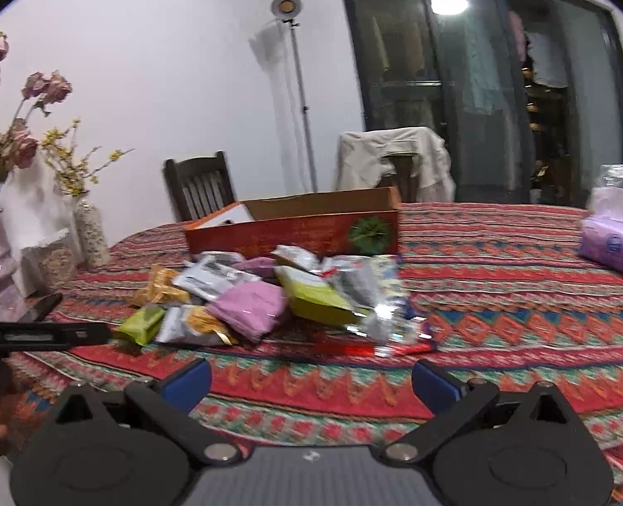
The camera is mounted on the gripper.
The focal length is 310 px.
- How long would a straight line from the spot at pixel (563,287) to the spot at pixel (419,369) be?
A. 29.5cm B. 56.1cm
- A
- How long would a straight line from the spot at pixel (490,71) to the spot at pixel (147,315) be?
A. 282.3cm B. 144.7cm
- A
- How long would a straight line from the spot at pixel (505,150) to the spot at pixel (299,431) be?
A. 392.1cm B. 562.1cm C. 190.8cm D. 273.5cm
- D
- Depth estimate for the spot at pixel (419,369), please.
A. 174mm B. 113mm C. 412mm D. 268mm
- B
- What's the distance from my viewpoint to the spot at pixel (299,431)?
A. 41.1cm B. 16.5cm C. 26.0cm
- B
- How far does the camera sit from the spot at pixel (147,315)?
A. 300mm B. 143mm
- A
